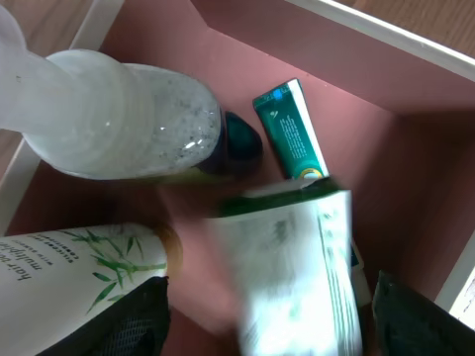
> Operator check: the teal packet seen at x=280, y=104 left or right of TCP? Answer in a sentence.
The lateral correction needed for the teal packet seen at x=280, y=104 is to the right.
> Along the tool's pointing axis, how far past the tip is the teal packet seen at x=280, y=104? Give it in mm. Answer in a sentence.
Along the gripper's pointing direction, the teal packet seen at x=280, y=104 lies ahead of the fingertips by 137 millimetres.
